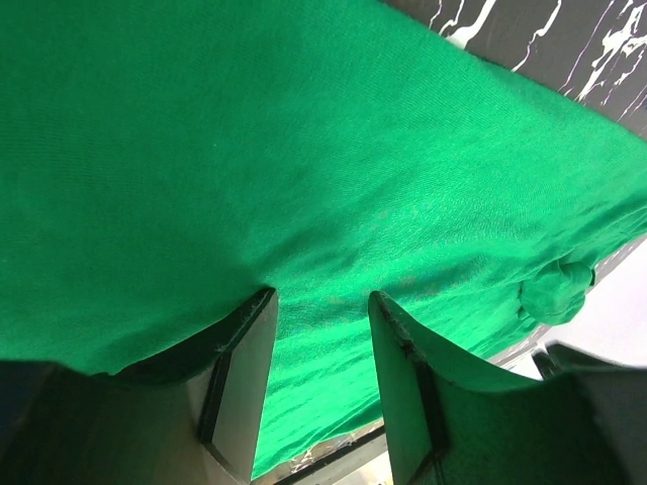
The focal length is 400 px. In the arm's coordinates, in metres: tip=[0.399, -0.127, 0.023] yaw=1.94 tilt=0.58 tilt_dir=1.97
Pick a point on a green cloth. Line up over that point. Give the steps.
Green cloth: at (203, 152)
Where the gripper would land: (309, 283)
Offset right in the image ≈ -0.026 m
Offset up in the image ≈ 0.070 m
Image right, in the arm's axes = (cos(yaw), sin(yaw)) = (cos(1.94), sin(1.94)) = (-0.361, 0.933)
Image up, in the arm's axes = (-sin(yaw), cos(yaw)) = (-0.933, -0.361)
Move = offset right · image right + offset up · image up = -0.026 · (-0.361, 0.933) + 0.070 · (-0.933, -0.361) = (-0.056, -0.050) m
Goal = tip + move = (0.399, -0.127) + (-0.056, -0.050) = (0.343, -0.177) m
Distance to move = √((-0.056)² + (-0.050)²) = 0.075 m
Lined up before moving (within 0.02 m)? 0.075 ≥ 0.02, so no
